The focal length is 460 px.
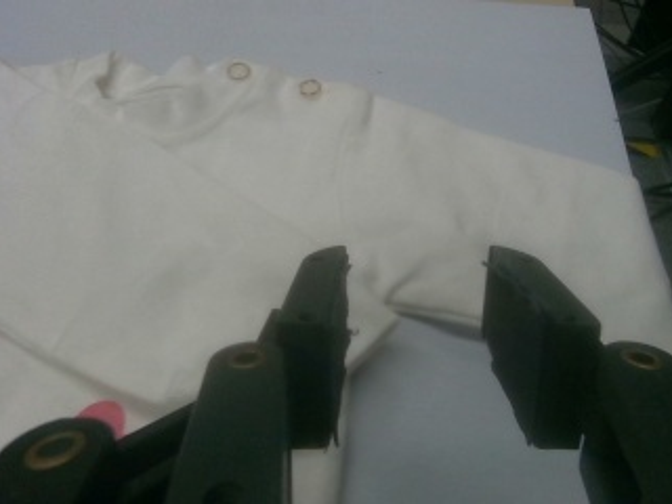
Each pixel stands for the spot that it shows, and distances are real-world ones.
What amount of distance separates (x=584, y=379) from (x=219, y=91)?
0.748ft

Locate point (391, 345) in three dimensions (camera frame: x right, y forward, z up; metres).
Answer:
(0.020, 0.163, -0.034)

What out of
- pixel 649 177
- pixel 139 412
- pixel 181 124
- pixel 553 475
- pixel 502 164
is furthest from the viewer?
pixel 649 177

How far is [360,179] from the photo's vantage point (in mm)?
210

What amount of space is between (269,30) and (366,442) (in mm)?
272

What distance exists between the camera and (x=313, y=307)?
79 mm

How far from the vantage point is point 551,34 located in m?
0.289

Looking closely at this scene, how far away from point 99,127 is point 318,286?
0.680ft

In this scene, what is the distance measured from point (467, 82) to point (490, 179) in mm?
84

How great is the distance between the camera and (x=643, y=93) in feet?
4.106

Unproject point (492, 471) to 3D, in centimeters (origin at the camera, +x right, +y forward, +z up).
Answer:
(4.9, 13.8, -6.9)

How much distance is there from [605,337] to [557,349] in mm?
109

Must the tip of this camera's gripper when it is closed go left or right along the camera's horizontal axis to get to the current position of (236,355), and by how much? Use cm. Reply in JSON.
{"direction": "left", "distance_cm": 3.4}

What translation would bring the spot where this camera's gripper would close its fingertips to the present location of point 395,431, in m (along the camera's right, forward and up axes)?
(0.001, 0.035, -0.051)

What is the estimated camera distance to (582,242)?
183 mm

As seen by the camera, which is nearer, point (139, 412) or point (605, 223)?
point (139, 412)

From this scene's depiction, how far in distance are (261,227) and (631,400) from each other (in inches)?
6.41

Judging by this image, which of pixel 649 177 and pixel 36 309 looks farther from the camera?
pixel 649 177

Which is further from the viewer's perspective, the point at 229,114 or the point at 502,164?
the point at 229,114

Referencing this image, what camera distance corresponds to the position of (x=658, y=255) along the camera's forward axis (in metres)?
0.180

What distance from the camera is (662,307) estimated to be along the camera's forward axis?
163 mm

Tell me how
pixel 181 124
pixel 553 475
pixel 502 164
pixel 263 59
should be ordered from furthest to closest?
1. pixel 263 59
2. pixel 181 124
3. pixel 502 164
4. pixel 553 475

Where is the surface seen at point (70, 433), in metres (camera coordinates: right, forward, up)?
(-0.033, 0.060, -0.023)

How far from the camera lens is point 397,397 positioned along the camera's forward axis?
0.501ft

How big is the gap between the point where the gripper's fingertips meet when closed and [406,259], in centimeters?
6.9

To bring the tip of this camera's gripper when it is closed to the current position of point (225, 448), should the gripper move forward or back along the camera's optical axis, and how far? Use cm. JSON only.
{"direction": "back", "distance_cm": 5.7}

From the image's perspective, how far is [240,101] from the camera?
9.59 inches
